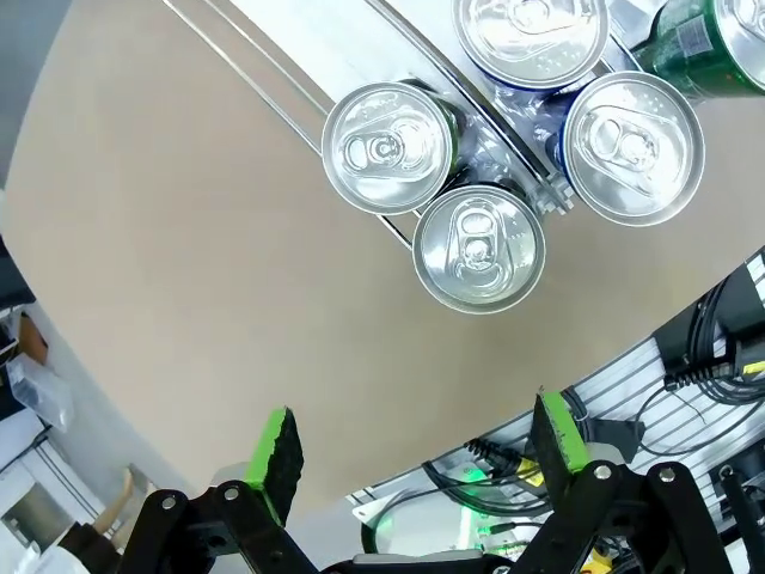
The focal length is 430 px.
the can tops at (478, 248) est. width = 0.051 meters
